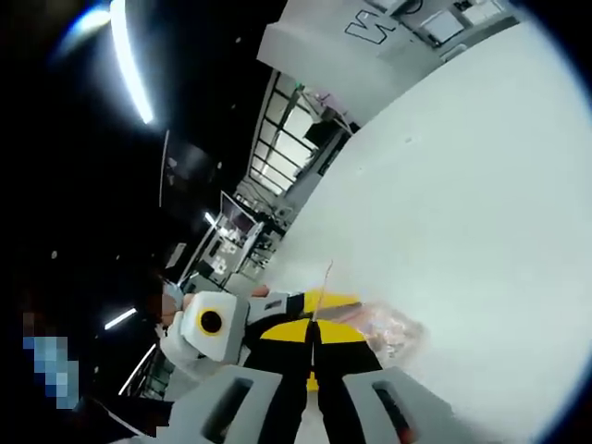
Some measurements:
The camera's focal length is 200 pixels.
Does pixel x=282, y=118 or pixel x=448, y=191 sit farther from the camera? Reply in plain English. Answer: My answer is pixel x=282, y=118.
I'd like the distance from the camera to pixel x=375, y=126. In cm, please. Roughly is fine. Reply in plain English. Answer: About 84 centimetres from the camera.
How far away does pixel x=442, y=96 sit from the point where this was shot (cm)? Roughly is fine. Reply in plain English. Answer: About 34 centimetres from the camera.
